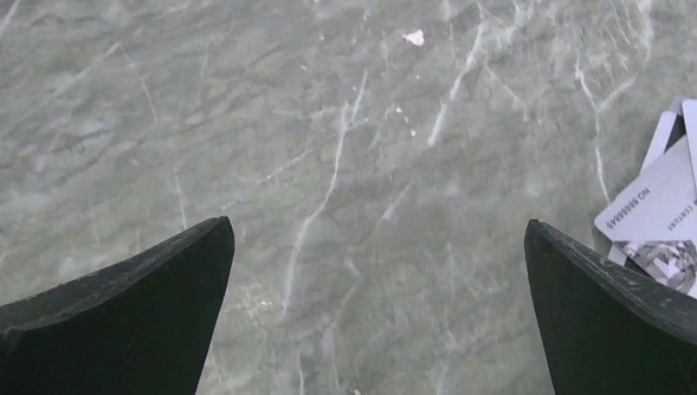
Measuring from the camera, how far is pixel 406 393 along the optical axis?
0.200 m

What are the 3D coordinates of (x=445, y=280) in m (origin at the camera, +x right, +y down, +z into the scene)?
(0.041, 0.035, 0.215)

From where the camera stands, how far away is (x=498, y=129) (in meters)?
0.242

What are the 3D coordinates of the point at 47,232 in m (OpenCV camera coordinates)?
(-0.144, 0.016, 0.260)

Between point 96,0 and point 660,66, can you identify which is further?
point 96,0

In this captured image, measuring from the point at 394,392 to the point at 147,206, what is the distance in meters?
0.146

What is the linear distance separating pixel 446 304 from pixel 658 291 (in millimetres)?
126

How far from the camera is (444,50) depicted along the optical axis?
268mm

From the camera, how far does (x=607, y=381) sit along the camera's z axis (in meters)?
0.089

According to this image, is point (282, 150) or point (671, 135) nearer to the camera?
point (671, 135)

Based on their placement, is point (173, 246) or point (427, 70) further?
point (427, 70)

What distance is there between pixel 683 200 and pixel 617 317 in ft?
0.469

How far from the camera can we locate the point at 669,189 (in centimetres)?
19.7

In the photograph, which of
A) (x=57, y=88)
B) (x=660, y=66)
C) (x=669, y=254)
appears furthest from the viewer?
(x=57, y=88)

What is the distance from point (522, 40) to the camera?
0.262 metres

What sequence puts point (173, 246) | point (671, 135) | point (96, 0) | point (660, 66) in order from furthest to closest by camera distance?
point (96, 0), point (660, 66), point (671, 135), point (173, 246)

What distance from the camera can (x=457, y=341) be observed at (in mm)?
204

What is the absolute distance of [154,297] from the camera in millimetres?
108

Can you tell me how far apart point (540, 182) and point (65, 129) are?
0.249 m

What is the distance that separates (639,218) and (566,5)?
5.38 inches

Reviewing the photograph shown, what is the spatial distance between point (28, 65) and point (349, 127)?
0.201 m

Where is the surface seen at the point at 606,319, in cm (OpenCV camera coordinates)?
(4.7, 2.2, 8.9)

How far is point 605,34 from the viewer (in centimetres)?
25.5
